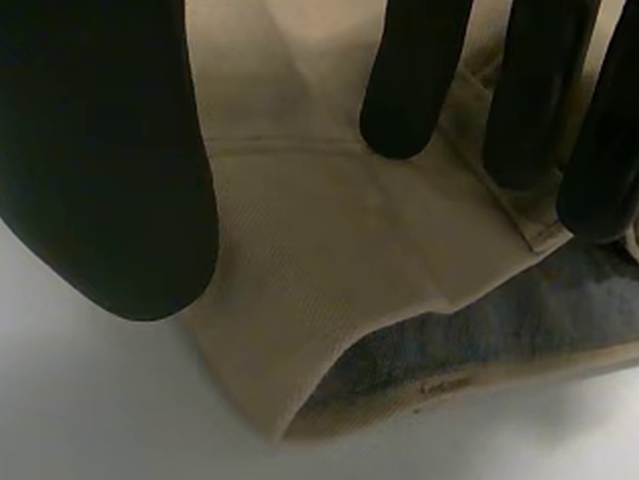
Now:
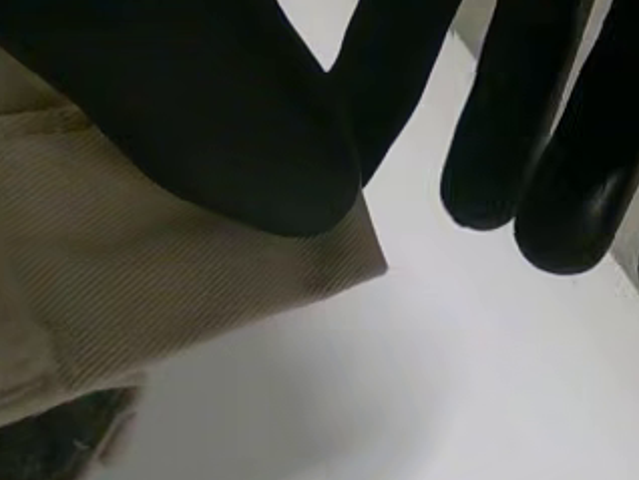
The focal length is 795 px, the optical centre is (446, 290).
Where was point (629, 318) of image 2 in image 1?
out of view
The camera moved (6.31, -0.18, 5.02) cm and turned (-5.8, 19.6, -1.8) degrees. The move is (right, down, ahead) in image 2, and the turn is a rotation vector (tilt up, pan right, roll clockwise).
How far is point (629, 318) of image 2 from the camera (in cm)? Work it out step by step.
Match in image 1: out of view, so can't triangulate
Depth: about 53.1 cm
